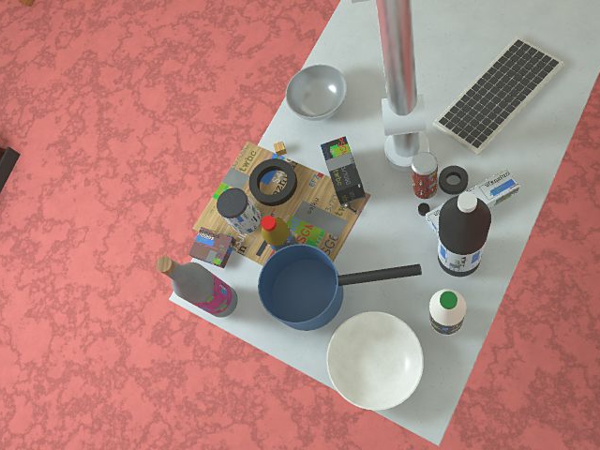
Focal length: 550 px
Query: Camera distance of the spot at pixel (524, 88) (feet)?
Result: 4.1 feet
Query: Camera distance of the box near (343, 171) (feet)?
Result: 4.0 feet
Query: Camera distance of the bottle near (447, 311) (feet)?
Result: 3.2 feet
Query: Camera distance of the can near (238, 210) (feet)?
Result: 4.0 feet
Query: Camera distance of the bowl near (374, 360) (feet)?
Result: 3.7 feet
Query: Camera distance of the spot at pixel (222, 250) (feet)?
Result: 4.2 feet
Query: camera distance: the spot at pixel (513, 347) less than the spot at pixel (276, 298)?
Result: no
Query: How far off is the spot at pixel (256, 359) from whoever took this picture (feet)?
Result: 6.7 feet
